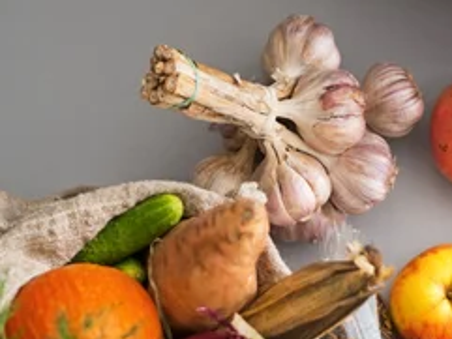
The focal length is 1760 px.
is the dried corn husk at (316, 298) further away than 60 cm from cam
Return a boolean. true
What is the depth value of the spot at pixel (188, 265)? Its depth is about 104.2 cm.
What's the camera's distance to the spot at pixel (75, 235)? 112.2 cm.
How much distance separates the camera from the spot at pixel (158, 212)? The depth is 109.3 cm.
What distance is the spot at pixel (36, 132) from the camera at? About 130.0 cm.
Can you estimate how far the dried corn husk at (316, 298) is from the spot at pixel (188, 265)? approx 7.8 cm
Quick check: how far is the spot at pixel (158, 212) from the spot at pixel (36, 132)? Somewhere around 24.6 cm.
